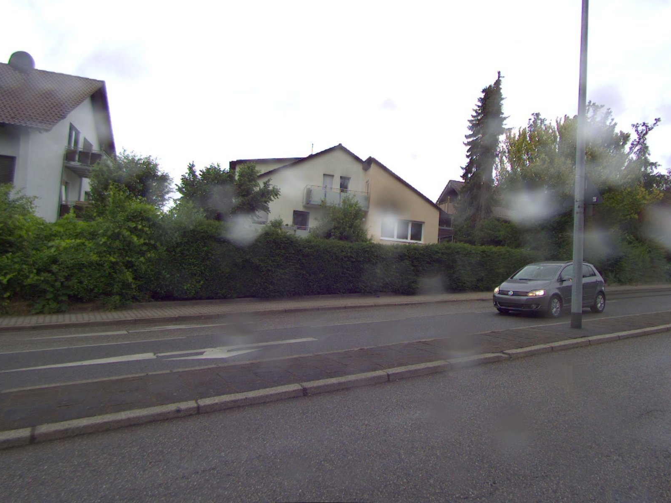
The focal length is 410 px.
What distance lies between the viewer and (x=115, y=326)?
12263 mm

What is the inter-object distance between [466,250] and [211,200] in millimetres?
14528

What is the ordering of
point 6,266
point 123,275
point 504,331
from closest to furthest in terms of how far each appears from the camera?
1. point 504,331
2. point 6,266
3. point 123,275

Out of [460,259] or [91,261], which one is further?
[460,259]

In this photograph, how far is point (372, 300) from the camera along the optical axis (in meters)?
15.2

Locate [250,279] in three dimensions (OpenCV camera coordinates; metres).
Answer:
(-3.03, 0.95, 14.60)

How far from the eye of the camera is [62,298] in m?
11.6

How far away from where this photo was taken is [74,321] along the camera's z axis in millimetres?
9980

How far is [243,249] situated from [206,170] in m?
11.9

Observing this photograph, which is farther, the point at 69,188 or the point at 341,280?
the point at 69,188

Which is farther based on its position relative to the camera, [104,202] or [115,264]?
[104,202]

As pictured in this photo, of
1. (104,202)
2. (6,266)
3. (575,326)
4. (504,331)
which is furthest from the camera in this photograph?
(104,202)

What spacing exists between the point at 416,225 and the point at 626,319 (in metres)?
22.9

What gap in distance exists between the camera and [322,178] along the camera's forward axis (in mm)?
29751

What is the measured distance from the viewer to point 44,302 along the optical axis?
36.2ft

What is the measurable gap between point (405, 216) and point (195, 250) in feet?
62.2

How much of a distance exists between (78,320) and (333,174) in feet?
71.6

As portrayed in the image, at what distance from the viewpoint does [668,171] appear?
36.7 meters

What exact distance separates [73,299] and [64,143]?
14.2 metres

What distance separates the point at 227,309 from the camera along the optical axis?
12.2 meters

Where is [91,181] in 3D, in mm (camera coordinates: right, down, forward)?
(-9164, -2517, 15207)

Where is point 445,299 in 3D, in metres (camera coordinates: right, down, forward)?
(4.30, 1.82, 16.36)

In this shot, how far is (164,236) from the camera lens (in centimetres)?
1304
